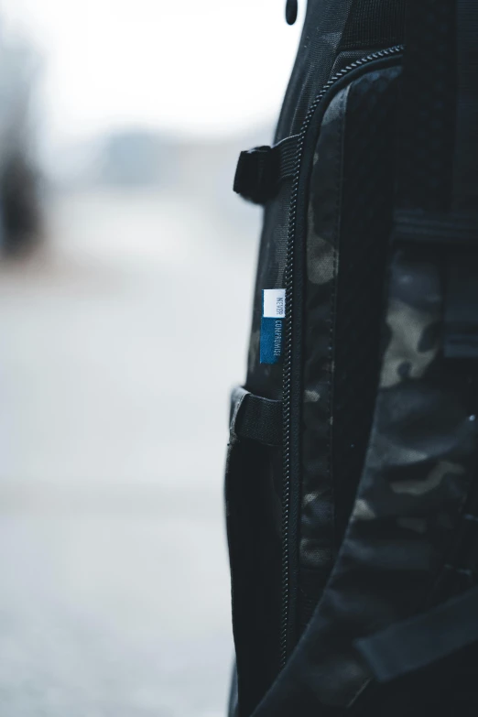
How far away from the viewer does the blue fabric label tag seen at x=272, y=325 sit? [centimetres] 83.0 centimetres.
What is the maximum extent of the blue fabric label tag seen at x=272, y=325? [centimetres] 4.6 centimetres.
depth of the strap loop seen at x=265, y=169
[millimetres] 853 millimetres.
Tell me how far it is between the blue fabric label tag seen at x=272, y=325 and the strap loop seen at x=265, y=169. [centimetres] 10.4 centimetres.
